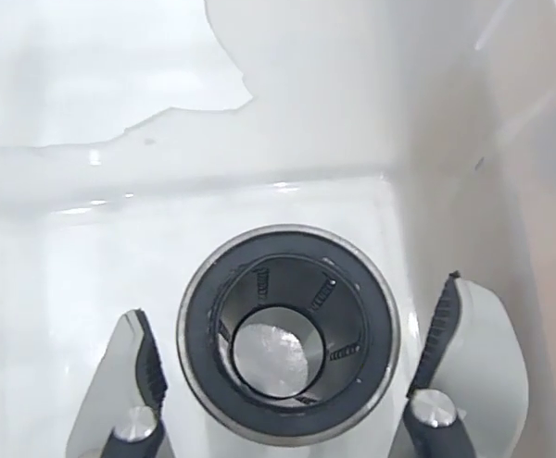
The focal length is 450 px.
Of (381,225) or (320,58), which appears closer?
(320,58)

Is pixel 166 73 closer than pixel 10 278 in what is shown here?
No

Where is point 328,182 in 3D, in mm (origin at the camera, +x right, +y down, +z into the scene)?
(20, -19, 185)

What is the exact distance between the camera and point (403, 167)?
0.18 meters

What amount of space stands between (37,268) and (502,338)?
0.16 m

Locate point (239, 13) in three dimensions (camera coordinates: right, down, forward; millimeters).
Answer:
(-9, -50, 111)

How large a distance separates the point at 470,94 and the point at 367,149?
5.0cm

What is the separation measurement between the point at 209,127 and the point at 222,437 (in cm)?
10.8

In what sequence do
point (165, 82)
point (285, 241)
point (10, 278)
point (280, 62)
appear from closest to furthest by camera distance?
point (285, 241) → point (280, 62) → point (10, 278) → point (165, 82)

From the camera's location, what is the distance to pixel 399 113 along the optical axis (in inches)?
6.04

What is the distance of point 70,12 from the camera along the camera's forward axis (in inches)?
8.36

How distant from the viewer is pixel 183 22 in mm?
210

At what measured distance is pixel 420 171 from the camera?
17.1cm

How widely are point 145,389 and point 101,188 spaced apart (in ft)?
0.34

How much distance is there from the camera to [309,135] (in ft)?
0.53

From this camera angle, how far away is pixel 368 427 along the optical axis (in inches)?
6.09

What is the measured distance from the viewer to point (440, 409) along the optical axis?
81mm
